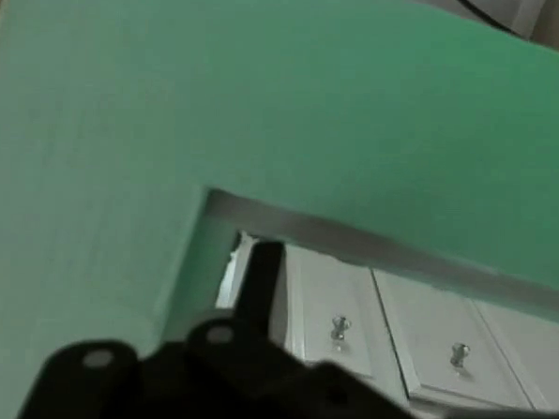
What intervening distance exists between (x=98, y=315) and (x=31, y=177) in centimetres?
3.3

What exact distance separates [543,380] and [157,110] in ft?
3.49

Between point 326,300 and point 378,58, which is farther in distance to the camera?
point 326,300

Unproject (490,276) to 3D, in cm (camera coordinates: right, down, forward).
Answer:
(4.9, 1.5, 15.7)

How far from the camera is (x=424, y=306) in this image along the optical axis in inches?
45.52

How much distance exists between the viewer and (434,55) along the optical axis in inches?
5.68

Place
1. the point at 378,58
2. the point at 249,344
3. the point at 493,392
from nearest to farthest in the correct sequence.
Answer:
the point at 249,344 → the point at 378,58 → the point at 493,392

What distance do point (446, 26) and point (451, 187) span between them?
0.04 meters

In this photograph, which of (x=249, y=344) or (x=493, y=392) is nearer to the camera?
(x=249, y=344)

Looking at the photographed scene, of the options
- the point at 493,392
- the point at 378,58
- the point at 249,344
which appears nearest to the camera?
the point at 249,344

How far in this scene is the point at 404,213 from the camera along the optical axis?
0.15m

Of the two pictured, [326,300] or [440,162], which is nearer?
[440,162]

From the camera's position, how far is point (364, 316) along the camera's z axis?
1.08 meters

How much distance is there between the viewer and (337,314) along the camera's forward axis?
42.04 inches

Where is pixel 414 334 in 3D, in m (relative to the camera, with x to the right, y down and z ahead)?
(0.210, 0.193, 1.066)

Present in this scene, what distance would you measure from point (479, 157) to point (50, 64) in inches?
3.69

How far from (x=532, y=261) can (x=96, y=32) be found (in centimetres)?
10.8

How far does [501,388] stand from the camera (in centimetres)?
100.9

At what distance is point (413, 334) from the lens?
1.07 meters

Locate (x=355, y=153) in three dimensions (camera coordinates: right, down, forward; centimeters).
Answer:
(1.7, -1.2, 14.9)

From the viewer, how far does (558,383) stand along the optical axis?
3.519 ft

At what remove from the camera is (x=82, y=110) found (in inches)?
5.83
